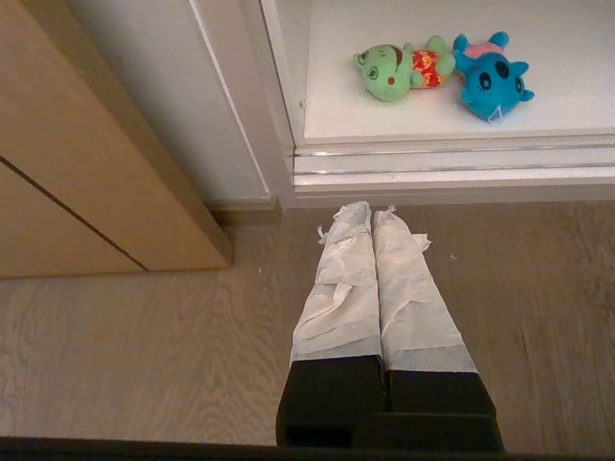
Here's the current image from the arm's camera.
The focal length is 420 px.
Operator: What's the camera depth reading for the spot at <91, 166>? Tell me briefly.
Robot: About 19.6 inches.
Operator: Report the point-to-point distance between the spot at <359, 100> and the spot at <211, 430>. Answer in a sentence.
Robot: It's about 26.7 inches.
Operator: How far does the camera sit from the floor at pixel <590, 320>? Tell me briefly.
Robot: Depth: 27.1 inches.
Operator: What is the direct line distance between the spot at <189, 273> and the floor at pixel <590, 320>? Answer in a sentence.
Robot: It's about 28.9 inches.
